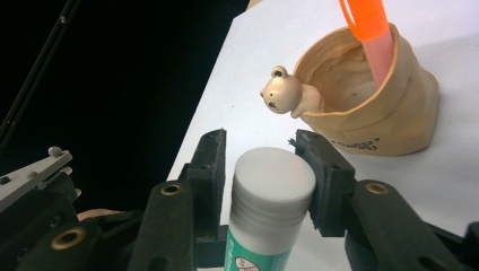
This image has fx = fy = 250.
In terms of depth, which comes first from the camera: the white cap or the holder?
white cap
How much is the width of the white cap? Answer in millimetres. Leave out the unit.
26
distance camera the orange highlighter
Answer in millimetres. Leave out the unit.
119
